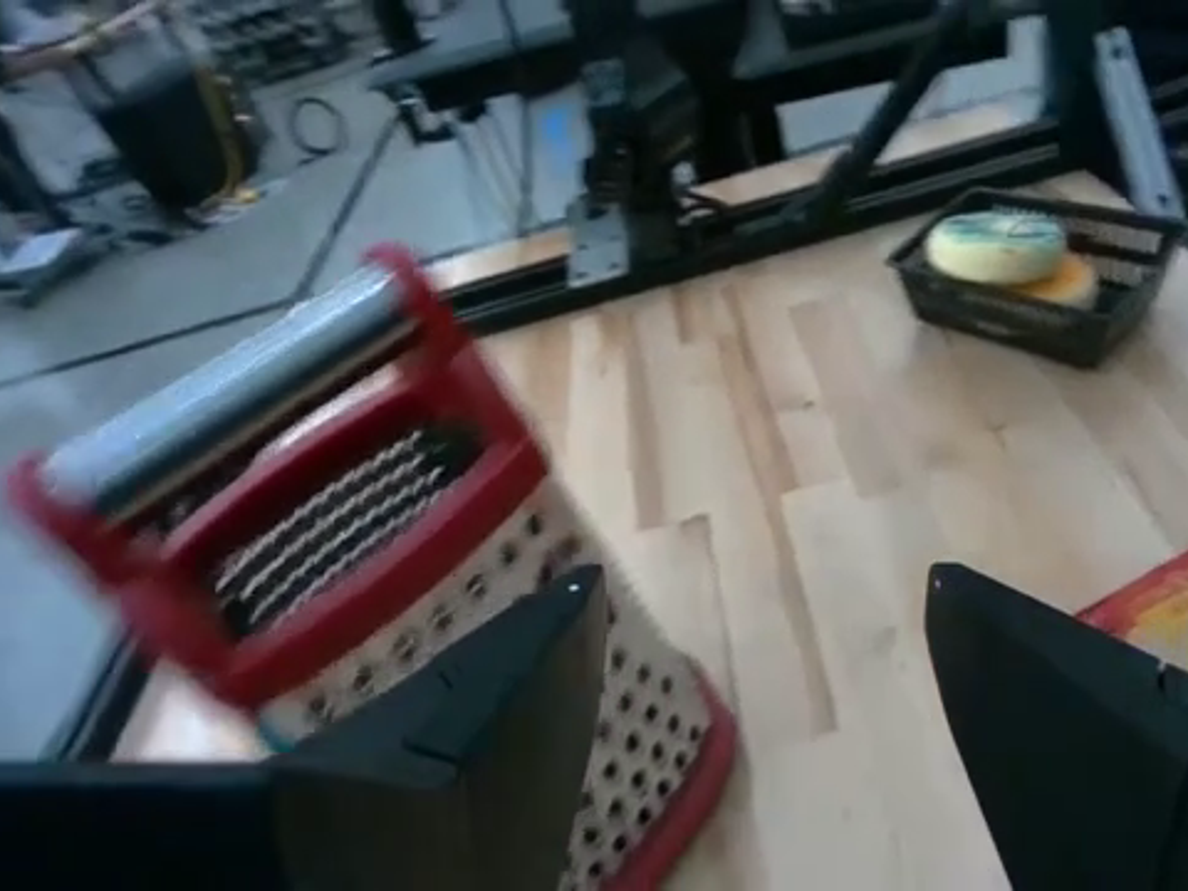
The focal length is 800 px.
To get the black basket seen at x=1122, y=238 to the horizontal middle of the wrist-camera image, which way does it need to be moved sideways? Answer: left
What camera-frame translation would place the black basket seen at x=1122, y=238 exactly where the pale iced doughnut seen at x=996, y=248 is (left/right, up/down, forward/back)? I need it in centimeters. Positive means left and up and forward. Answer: [9.6, -1.6, -3.7]
